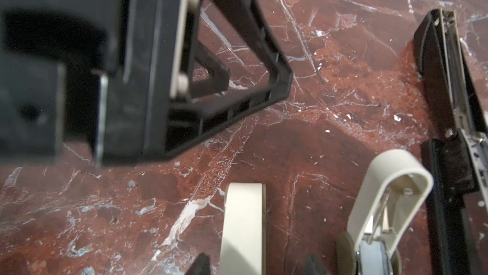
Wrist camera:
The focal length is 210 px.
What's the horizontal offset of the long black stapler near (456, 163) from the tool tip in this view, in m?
right 0.140 meters

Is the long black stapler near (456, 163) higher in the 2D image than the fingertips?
yes

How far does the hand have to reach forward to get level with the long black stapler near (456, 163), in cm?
5.8 centimeters

